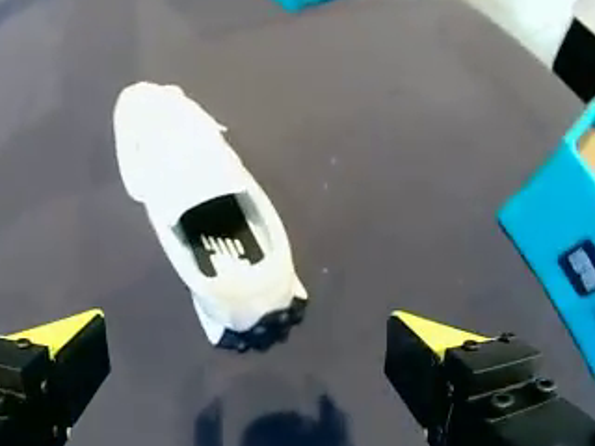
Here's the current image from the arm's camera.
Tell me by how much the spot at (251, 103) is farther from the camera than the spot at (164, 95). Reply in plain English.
That's about 0.121 m.

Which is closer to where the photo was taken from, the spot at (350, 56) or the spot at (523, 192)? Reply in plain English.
The closer one is the spot at (523, 192).

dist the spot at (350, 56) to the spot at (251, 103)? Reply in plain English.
I'd say 0.158 m.

